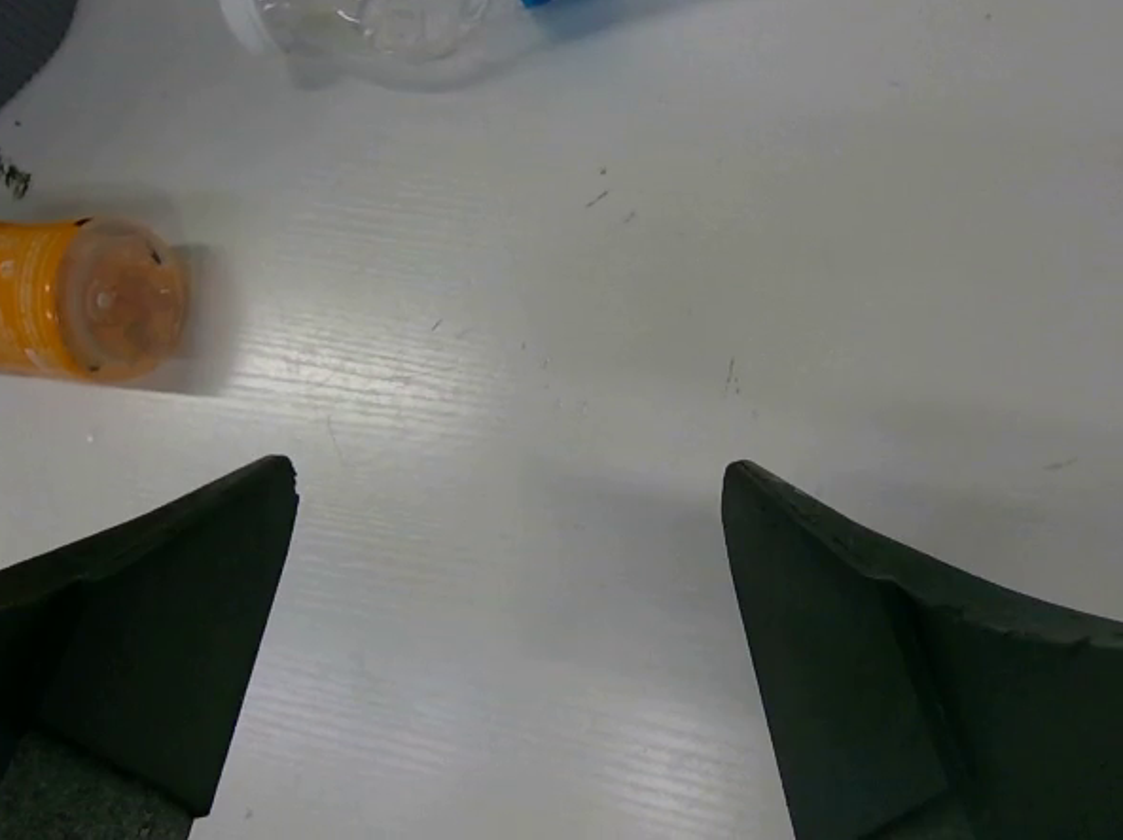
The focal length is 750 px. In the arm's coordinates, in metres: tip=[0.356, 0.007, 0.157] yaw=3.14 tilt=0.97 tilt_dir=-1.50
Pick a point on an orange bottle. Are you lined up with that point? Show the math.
Orange bottle: at (35, 296)
Where the gripper would land, going straight down: (561, 463)
Error right in the picture ≈ -0.171 m
Error up in the picture ≈ 0.056 m
Picture right, in the arm's axes = (cos(yaw), sin(yaw)) = (cos(3.14), sin(3.14)) = (-1.000, 0.002)
Picture up, in the arm's axes = (-sin(yaw), cos(yaw)) = (-0.002, -1.000)
Move = error right × picture right + error up × picture up = -0.171 × (-1.000, 0.002) + 0.056 × (-0.002, -1.000) = (0.171, -0.056) m
Target = tip + move = (0.356, 0.007) + (0.171, -0.056) = (0.527, -0.049) m
Distance to move = √(0.171² + (-0.056)²) = 0.180 m
Lined up (within 0.02 m)? 0.180 ≥ 0.02, so no
